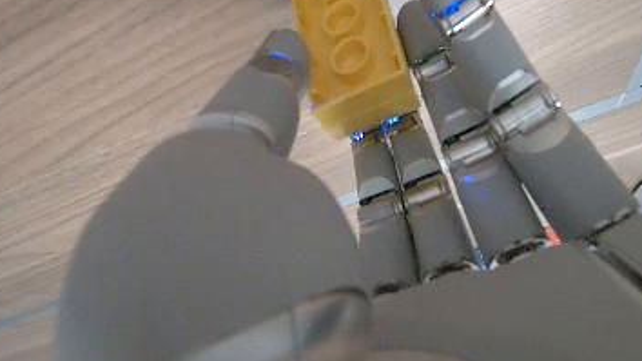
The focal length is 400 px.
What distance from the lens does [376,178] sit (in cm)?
13.0

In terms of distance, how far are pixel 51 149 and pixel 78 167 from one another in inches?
0.78

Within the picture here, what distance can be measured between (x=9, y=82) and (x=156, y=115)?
5.8 cm

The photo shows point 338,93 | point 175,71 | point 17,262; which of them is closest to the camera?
point 338,93

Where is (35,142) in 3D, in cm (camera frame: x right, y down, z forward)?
(-14.4, -1.8, 21.6)

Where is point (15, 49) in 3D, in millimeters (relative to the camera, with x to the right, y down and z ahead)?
(-120, -48, 169)

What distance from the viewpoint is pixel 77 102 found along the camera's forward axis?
7.79 inches

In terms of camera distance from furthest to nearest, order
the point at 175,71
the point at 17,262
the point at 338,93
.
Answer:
the point at 17,262 → the point at 175,71 → the point at 338,93

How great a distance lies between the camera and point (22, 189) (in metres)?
0.251

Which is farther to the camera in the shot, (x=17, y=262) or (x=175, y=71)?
(x=17, y=262)

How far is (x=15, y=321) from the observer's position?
45.1 centimetres

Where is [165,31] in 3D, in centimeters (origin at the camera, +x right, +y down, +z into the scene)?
(-6.3, -5.7, 17.1)

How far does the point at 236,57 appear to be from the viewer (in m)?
0.188

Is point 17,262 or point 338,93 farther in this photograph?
point 17,262

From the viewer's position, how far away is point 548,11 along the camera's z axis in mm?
191

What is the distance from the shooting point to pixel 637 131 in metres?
0.320

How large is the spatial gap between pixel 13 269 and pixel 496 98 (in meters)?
0.386

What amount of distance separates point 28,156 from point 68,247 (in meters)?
0.121

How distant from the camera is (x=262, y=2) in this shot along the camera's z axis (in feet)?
0.542

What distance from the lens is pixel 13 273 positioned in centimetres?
34.5

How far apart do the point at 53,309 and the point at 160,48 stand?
371 millimetres

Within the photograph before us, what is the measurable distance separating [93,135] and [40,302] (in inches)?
10.94
